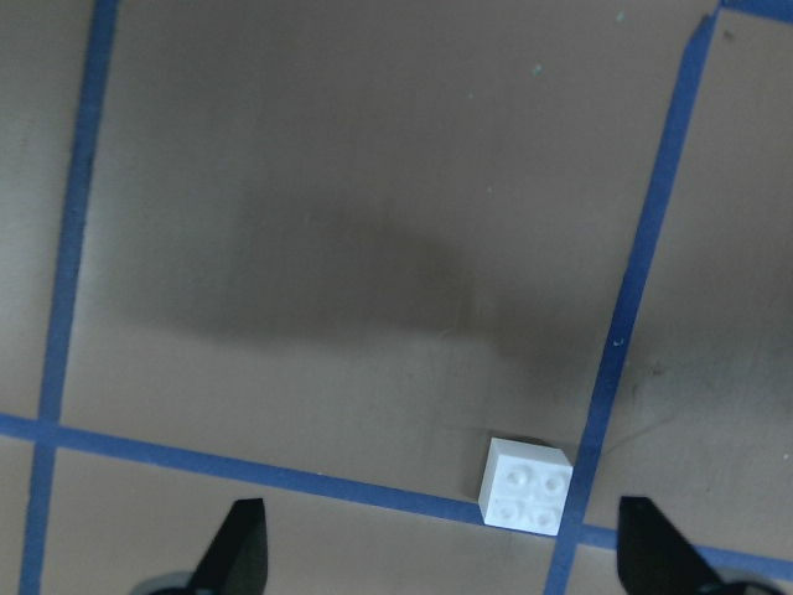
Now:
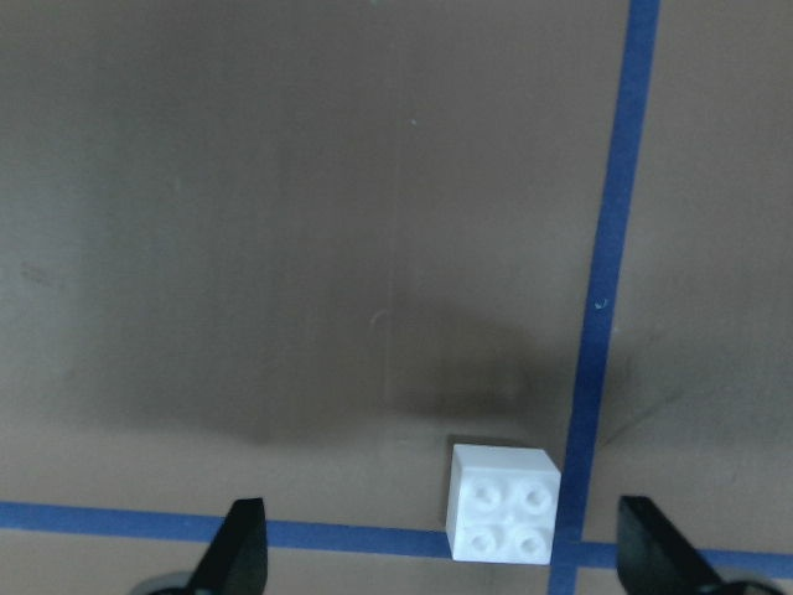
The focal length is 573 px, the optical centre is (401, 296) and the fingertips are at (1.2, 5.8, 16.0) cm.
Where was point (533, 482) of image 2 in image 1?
[551, 472]
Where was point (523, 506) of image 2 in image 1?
[542, 489]
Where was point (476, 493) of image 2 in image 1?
[507, 476]
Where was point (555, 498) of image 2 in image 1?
[567, 487]
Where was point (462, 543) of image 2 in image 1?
[493, 511]
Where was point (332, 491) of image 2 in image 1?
[393, 463]
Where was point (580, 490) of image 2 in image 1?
[586, 483]
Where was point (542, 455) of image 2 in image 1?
[559, 453]
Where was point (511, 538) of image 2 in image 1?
[530, 512]
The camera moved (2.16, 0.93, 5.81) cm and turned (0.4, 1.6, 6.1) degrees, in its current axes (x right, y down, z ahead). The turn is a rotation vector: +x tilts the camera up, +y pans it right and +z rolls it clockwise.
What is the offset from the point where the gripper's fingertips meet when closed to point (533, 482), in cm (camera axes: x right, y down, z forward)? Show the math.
Match in image 1: (551, 472)
Lens distortion: small
Without the rotation = (551, 472) rotated by (-0.4, -1.6, -6.1) degrees = (552, 459)
Parallax in y = 459 - 482 = -23 px
Pixels from centre = 459 - 296 = 163 px
Depth = (focal length * move down - pixels from centre * move ahead) / parallax = (573 * 0.93 - 163 * 5.81) / (-23) = (532.89 - 947.03) / (-23) = -414.14 / (-23) = 18.0 cm
Right of the camera = (x - centre x) * depth / focal length = (533 - 401) * 18.0 / 573 = 4.1 cm
Down from the camera = (y - centre y) * depth / focal length = (482 - 296) * 18.0 / 573 = 5.8 cm
From the fingertips = (right, down, depth) - fingertips = (4.1, 5.8, 18.0) - (1.2, 5.8, 16.0) = (2.9, 0.0, 2.0) cm
Is that point where the fingertips would close? no
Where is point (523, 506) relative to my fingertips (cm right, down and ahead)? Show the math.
Match in image 1: (542, 489)
Lens distortion: small
Without the rotation = (542, 489) rotated by (-0.4, -1.6, -6.1) degrees = (545, 477)
Parallax in y = 477 - 506 = -29 px
Pixels from centre = 477 - 296 = 181 px
Depth = (focal length * move down - pixels from centre * move ahead) / parallax = (573 * 0.93 - 181 * 5.81) / (-29) = (532.89 - 1051.61) / (-29) = -518.72 / (-29) = 17.9 cm
Right of the camera = (x - centre x) * depth / focal length = (523 - 401) * 17.9 / 573 = 3.8 cm
Down from the camera = (y - centre y) * depth / focal length = (506 - 296) * 17.9 / 573 = 6.6 cm
From the fingertips = (right, down, depth) - fingertips = (3.8, 6.6, 17.9) - (1.2, 5.8, 16.0) = (2.6, 0.8, 1.9) cm
Is that point where the fingertips would close? no
